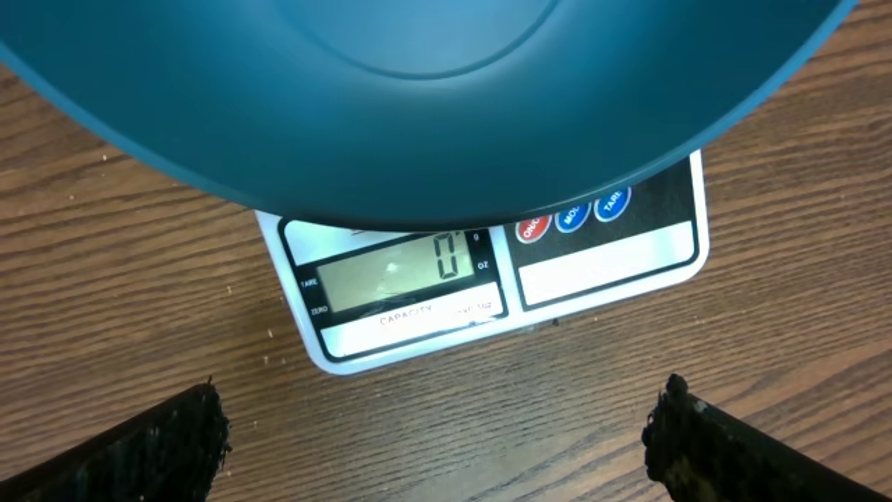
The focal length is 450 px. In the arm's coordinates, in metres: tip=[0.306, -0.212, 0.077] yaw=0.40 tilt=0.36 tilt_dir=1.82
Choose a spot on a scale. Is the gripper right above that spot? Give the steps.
Scale: at (397, 294)
Where the gripper would land: (433, 326)
Offset right in the image ≈ -0.012 m
Offset up in the image ≈ 0.012 m
Image right, in the arm's axes = (cos(yaw), sin(yaw)) = (cos(0.40), sin(0.40)) = (0.921, 0.389)
Image up, in the arm's axes = (-sin(yaw), cos(yaw)) = (-0.389, 0.921)
Move = offset right × image right + offset up × image up = -0.012 × (0.921, 0.389) + 0.012 × (-0.389, 0.921) = (-0.016, 0.006) m
Goal = tip + move = (0.306, -0.212) + (-0.016, 0.006) = (0.290, -0.206) m
Distance to move = √((-0.016)² + 0.006²) = 0.017 m
Lined up (within 0.02 m)? 0.017 < 0.02, so yes
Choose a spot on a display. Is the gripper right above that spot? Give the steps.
Display: at (425, 262)
Where the gripper would land: (433, 326)
Offset right in the image ≈ -0.003 m
Offset up in the image ≈ 0.023 m
Image right, in the arm's axes = (cos(yaw), sin(yaw)) = (cos(0.40), sin(0.40)) = (0.921, 0.389)
Image up, in the arm's axes = (-sin(yaw), cos(yaw)) = (-0.389, 0.921)
Move = offset right × image right + offset up × image up = -0.003 × (0.921, 0.389) + 0.023 × (-0.389, 0.921) = (-0.012, 0.020) m
Goal = tip + move = (0.306, -0.212) + (-0.012, 0.020) = (0.294, -0.192) m
Distance to move = √((-0.012)² + 0.020²) = 0.023 m
Lined up (within 0.02 m)? 0.023 ≥ 0.02, so no
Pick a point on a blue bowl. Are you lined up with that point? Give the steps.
Blue bowl: at (360, 113)
Where the gripper would land: (433, 326)
Offset right in the image ≈ -0.022 m
Offset up in the image ≈ 0.069 m
Image right, in the arm's axes = (cos(yaw), sin(yaw)) = (cos(0.40), sin(0.40)) = (0.921, 0.389)
Image up, in the arm's axes = (-sin(yaw), cos(yaw)) = (-0.389, 0.921)
Move = offset right × image right + offset up × image up = -0.022 × (0.921, 0.389) + 0.069 × (-0.389, 0.921) = (-0.047, 0.055) m
Goal = tip + move = (0.306, -0.212) + (-0.047, 0.055) = (0.259, -0.157) m
Distance to move = √((-0.047)² + 0.055²) = 0.072 m
Lined up (within 0.02 m)? 0.072 ≥ 0.02, so no
